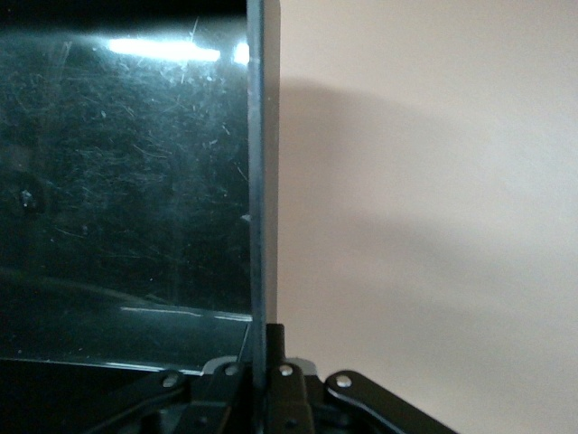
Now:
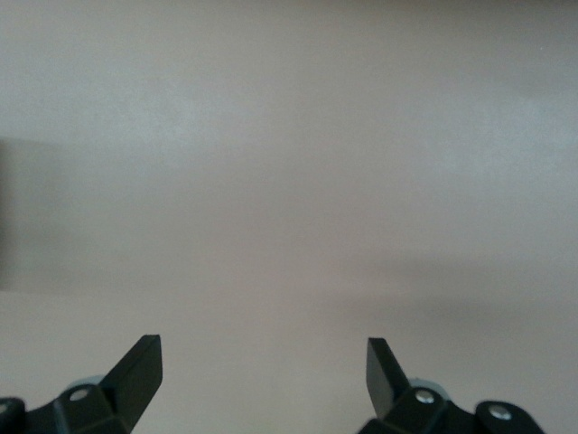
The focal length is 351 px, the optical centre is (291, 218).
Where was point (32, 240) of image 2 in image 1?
out of view
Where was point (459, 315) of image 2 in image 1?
out of view
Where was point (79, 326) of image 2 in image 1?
out of view
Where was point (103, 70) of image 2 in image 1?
out of view
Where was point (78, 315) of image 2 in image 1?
out of view
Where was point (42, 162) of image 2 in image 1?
out of view
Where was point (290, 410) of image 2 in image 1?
out of view
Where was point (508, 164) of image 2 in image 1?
out of view
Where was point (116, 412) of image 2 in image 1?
on the gripper
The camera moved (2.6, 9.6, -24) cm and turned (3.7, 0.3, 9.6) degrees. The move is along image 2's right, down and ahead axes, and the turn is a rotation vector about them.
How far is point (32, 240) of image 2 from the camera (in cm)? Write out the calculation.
In image 1: out of view, so can't triangulate
Depth ~ 57.7 cm
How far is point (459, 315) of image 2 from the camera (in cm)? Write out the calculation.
In image 1: out of view, so can't triangulate
Depth ~ 58.1 cm
